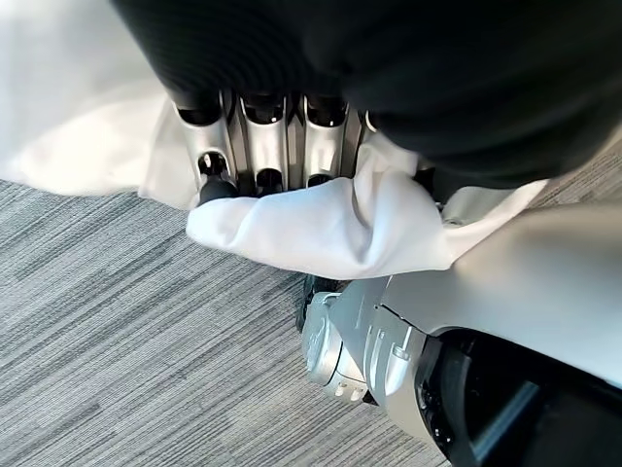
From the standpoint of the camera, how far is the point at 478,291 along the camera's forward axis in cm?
10.2

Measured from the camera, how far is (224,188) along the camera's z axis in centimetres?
10.4

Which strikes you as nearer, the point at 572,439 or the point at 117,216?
the point at 572,439

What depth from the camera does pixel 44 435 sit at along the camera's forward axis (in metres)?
0.588

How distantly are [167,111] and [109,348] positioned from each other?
645mm

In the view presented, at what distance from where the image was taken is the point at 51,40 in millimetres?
81

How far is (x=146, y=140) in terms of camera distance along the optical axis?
0.106 meters

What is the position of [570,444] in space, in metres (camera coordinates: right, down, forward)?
(0.062, 0.047, 0.074)

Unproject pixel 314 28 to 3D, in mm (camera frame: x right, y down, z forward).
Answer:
(-1, -38, 52)

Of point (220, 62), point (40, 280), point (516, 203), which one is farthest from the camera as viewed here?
point (40, 280)

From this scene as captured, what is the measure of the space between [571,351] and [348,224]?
0.211ft

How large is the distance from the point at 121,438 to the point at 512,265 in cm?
75.9

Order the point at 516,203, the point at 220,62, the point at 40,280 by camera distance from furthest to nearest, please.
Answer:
the point at 40,280
the point at 516,203
the point at 220,62

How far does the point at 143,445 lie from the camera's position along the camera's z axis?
0.596 metres

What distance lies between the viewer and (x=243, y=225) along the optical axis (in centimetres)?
9.5

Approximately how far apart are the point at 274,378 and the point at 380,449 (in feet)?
0.855

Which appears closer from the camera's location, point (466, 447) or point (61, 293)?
point (466, 447)

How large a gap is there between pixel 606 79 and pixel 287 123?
79 millimetres

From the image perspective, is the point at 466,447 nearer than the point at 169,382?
Yes

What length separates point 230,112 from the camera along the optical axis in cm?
9.6

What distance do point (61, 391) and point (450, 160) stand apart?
2.596 feet

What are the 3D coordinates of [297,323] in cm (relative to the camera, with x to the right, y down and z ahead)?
(-3.9, 14.3, 60.1)

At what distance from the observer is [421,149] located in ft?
0.228
